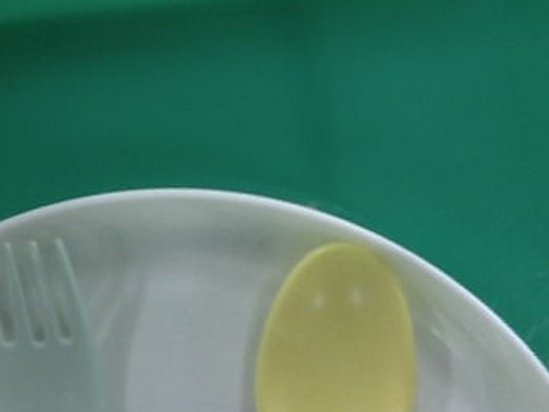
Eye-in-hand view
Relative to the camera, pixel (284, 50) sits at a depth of 16.4cm.
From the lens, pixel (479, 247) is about 17.0cm away.
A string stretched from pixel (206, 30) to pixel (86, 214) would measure 5.0cm.
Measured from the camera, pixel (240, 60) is 16.4cm away.
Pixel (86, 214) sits 14.8cm from the camera.
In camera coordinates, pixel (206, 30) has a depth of 16.3cm.
